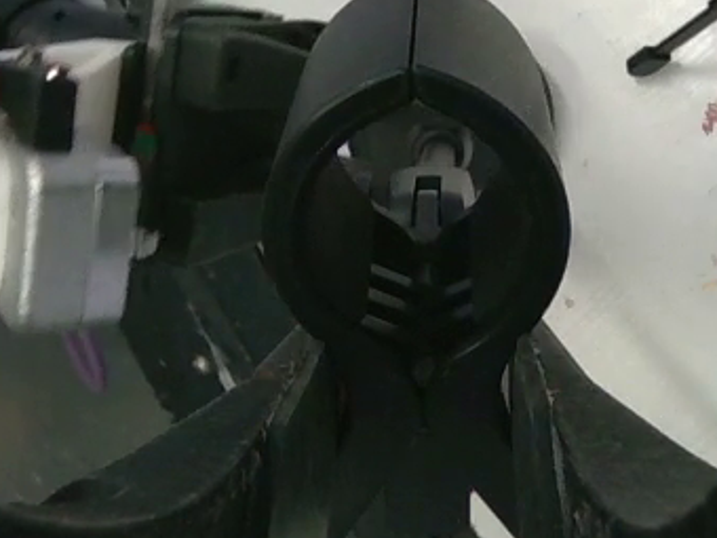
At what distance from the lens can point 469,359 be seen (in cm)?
12.7

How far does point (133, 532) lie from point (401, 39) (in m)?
0.084

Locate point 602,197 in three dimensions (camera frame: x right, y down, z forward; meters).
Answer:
(0.126, -0.037, 0.417)

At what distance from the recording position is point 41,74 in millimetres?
182

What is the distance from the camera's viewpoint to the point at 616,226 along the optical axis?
1.348 ft

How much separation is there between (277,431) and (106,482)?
0.020 metres

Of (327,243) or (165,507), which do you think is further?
(327,243)

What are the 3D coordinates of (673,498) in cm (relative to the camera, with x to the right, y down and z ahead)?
(2.6, 1.9, 6.7)

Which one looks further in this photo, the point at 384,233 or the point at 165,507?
the point at 384,233

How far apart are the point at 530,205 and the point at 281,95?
146 mm

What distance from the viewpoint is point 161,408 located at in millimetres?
589

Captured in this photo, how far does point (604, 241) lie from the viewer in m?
0.414

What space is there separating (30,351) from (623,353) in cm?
47.1

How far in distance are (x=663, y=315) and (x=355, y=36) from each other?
1.034 ft

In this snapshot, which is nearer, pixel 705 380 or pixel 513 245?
pixel 513 245

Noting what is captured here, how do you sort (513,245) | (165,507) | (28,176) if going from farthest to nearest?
(28,176) > (513,245) > (165,507)

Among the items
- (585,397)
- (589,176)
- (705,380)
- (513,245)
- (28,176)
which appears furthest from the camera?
(589,176)

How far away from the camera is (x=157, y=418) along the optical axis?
59.1 centimetres

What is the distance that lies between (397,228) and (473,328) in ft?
0.085

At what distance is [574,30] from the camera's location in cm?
43.2

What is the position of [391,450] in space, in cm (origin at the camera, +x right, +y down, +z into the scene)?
(0.6, 3.0, 13.8)

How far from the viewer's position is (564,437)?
3.43 inches

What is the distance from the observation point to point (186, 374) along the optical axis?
1.891 ft
